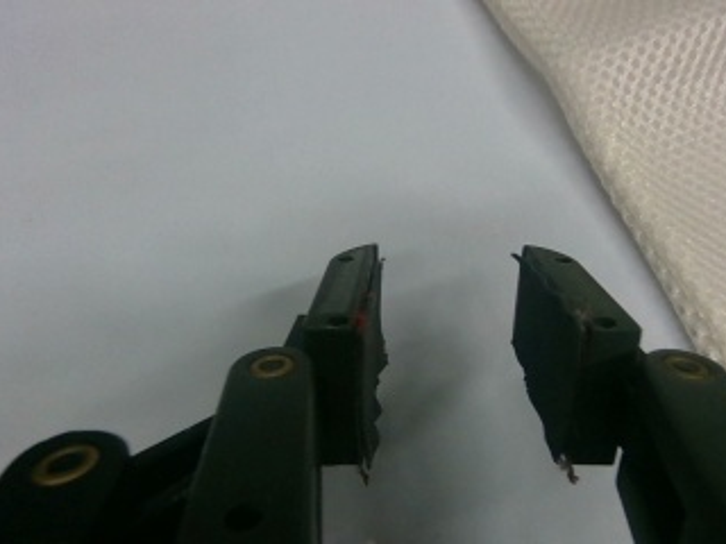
<question>How far would I have to move to get from the surface at (153, 51) to the surface at (448, 182) in a straight line? (in centimeters)</question>
<answer>10.6</answer>
<question>which is deeper the surface at (409, 427) or the surface at (538, 141)</question>
<answer>surface at (538, 141)</answer>
<question>What depth would a depth sensor at the camera report for the surface at (41, 248)? (in centimeters)</question>
<answer>13.3</answer>
<question>What is the distance between the surface at (409, 427) and the surface at (53, 109), measured point to point? (in centimeters)</question>
<answer>13.9</answer>
